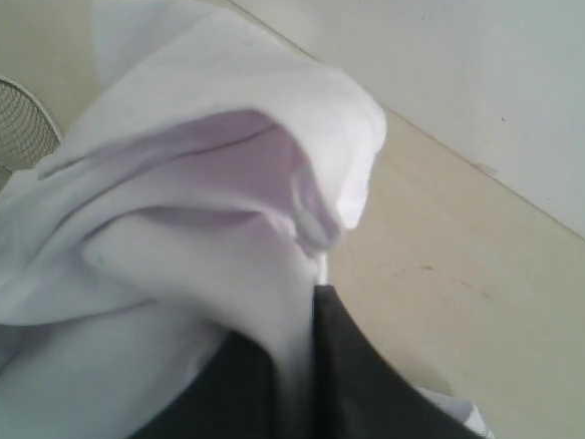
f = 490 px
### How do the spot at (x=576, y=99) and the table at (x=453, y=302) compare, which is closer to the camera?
The spot at (x=576, y=99) is nearer the lens.

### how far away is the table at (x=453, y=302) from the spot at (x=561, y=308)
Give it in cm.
Estimated: 8.9 cm.

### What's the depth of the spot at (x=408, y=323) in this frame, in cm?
I'd say 39.7 cm.

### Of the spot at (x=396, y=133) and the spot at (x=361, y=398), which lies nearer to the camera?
Should be the spot at (x=361, y=398).

